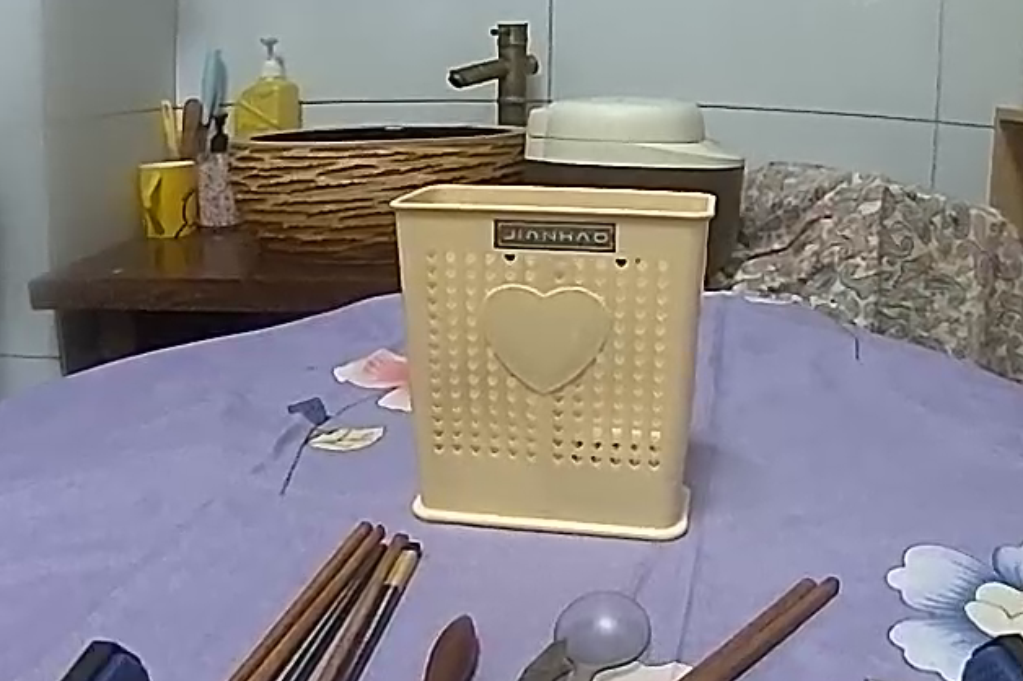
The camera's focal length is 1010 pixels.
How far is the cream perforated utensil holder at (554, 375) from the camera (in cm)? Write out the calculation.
True span ≈ 13.0 cm
Opposite edges: (408, 353), (693, 367)
Span in pixels = √((693 - 408)² + (367 - 353)²) = 285 px
Depth = focal length · true span / span in pixels = 1010 · 13.0 / 285 = 46.1 cm
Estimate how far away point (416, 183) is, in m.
1.076
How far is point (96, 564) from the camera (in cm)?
42.0
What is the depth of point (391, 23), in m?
1.437
